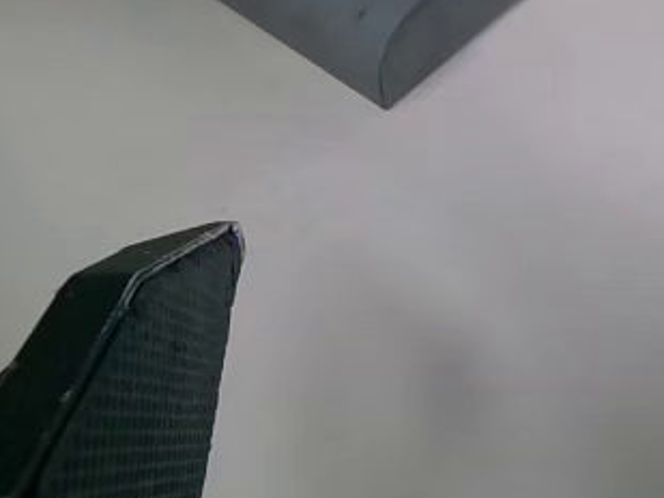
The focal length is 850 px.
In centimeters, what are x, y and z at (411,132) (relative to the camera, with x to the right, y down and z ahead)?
(2.0, -3.0, 21.5)

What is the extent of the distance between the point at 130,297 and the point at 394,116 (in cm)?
15.2

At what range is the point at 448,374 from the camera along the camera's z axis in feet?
0.551

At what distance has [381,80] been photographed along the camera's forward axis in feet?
0.685

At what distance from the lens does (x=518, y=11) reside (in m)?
0.239

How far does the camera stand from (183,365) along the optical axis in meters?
0.085

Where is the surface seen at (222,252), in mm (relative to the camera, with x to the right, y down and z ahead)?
(-12, 0, 98)

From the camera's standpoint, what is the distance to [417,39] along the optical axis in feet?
0.700

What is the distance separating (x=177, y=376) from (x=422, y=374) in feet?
0.298

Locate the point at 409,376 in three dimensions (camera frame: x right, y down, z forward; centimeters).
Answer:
(1.5, 2.5, 16.7)

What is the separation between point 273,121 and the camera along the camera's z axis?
21.9 centimetres

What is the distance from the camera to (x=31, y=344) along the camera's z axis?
71mm

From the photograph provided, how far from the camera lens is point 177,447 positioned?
8.3 centimetres

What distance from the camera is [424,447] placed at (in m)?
0.159
